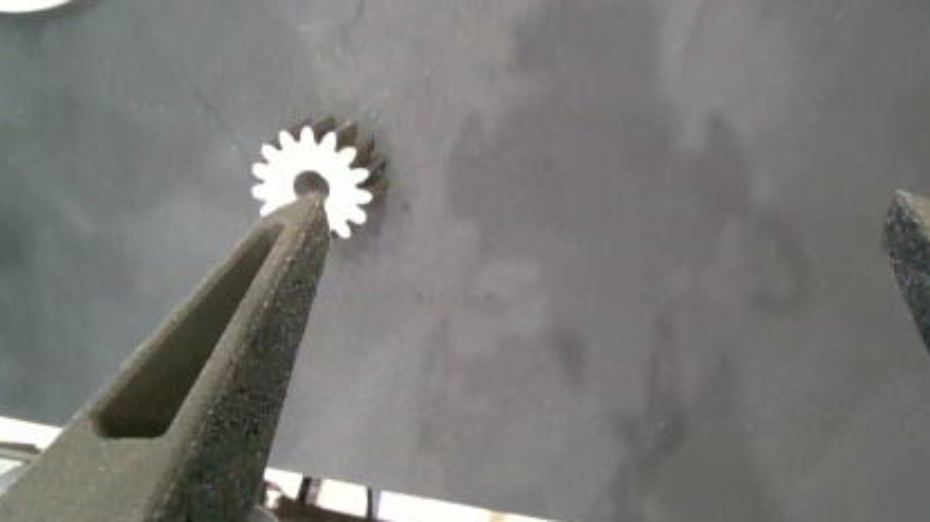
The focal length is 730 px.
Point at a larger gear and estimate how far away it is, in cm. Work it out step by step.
Pixel: (321, 160)
Edges: (262, 156), (381, 190)
Apparent span = √((381 − 262)² + (190 − 156)²) = 124 px
True span ≈ 5.0 cm
Distance from the camera = focal length × true span ÷ apparent span = 730 × 5.0 ÷ 124 = 29.4 cm
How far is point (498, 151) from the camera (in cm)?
32.5
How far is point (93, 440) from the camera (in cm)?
7.6
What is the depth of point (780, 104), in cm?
31.2
